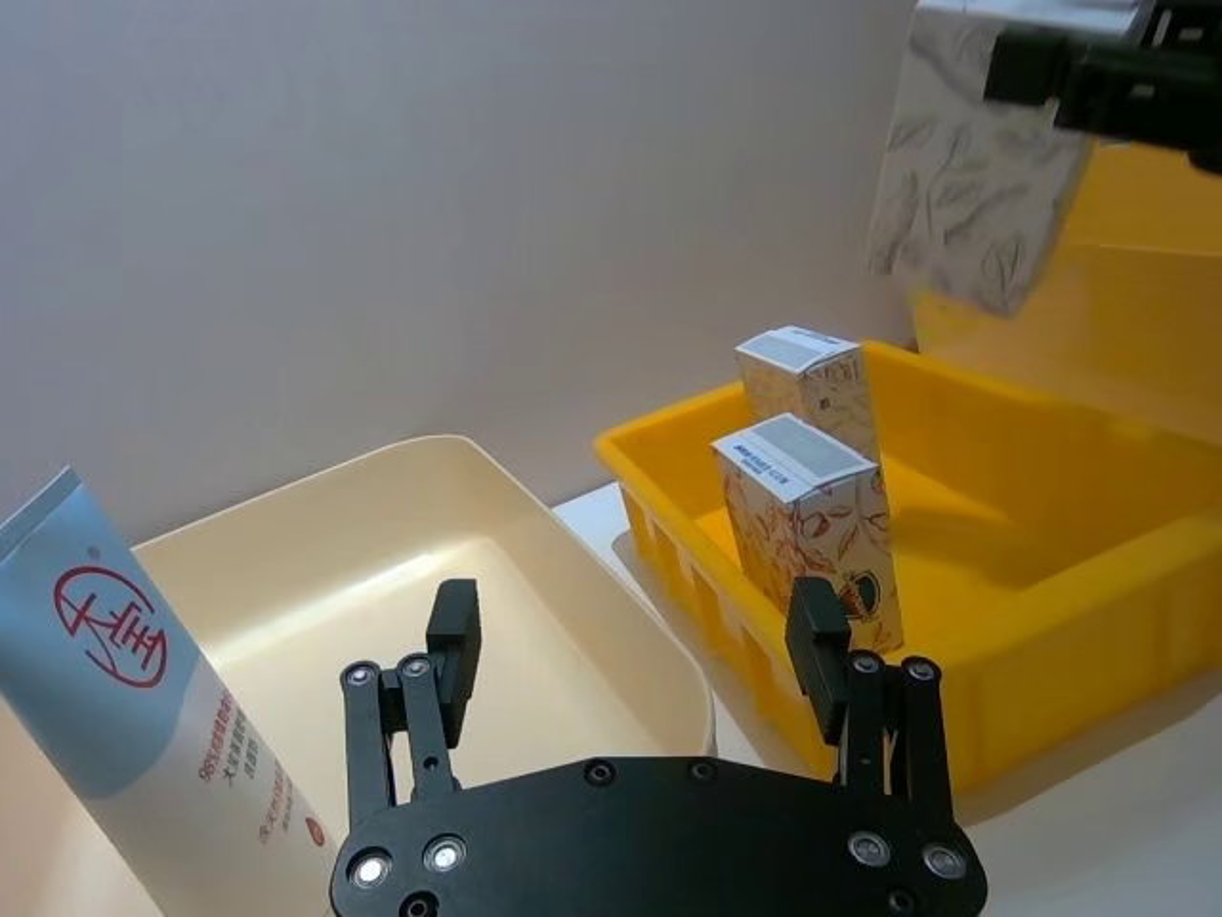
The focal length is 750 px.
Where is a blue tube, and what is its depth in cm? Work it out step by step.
Location: (115, 669)
Endpoints: (65, 778), (217, 672)
Apparent size = √((217 - 65)² + (778 - 672)²) = 185 px
True size ≈ 5.2 cm
Depth = focal length · true size / apparent size = 750 · 5.2 / 185 = 21.1 cm
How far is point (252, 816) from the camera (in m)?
0.216
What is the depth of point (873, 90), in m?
0.509
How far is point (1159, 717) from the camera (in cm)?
25.4
